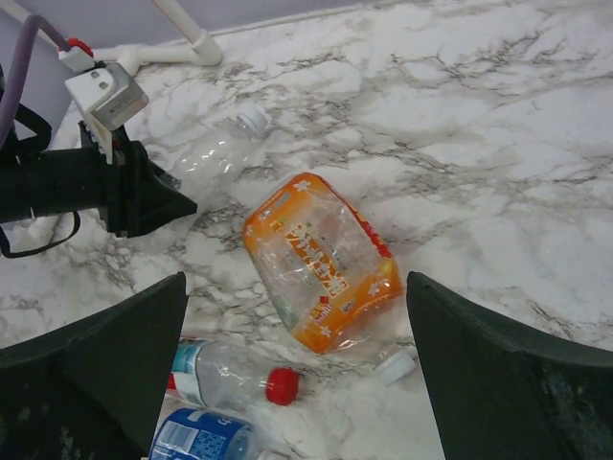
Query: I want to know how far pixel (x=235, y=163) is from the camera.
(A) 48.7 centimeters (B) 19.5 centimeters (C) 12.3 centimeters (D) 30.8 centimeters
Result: A
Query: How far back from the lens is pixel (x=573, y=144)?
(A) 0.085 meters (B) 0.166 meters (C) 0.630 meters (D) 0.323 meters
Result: D
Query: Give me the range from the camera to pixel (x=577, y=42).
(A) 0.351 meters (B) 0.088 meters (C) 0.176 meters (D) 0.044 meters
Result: A
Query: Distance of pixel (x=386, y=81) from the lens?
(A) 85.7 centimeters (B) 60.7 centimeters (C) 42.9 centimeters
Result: C
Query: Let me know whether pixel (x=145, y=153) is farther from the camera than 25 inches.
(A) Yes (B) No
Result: B
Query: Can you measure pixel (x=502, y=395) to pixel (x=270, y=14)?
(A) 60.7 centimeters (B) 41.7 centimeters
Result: A
